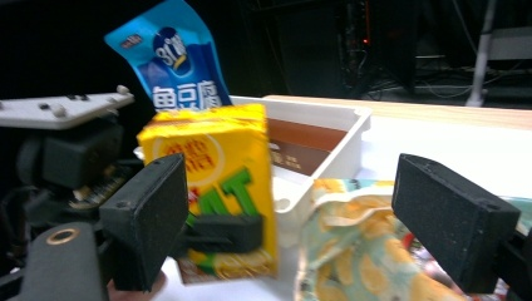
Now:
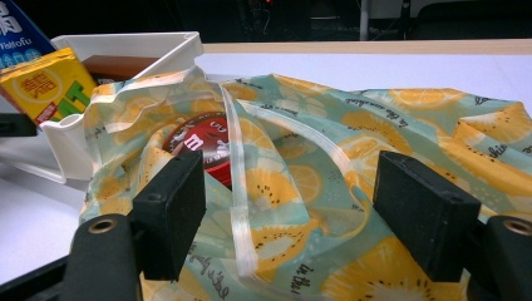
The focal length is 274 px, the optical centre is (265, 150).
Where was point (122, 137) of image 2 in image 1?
[345, 236]
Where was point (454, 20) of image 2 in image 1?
out of view
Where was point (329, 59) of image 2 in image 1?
[505, 136]
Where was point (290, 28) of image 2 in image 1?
[388, 67]
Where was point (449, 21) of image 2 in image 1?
out of view
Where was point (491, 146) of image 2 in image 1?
out of view
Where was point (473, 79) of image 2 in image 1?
out of view
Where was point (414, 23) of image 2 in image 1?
out of view
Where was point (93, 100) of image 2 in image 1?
[324, 199]
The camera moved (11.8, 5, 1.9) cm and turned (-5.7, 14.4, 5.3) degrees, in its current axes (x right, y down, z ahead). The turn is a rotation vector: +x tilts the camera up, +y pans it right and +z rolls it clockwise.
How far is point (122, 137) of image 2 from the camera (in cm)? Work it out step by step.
Same point in image 1: (345, 236)
Lens distortion: small
With the camera's turn undone = (345, 236) rotated by (5.7, -14.4, -5.3) degrees = (279, 200)
Shift in x = 279 - 122 = 157 px
Pixels from centre = 279 - 265 = 14 px
Depth = (focal length * move right - pixels from centre * move ahead) / shift = (274 * 11.8 - 14 * 1.9) / 157 = (3233.2 - 26.6) / 157 = 3206.6 / 157 = 20.4 cm
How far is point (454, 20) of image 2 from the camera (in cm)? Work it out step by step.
Same point in image 1: out of view, so can't triangulate
Depth ~ 88.9 cm
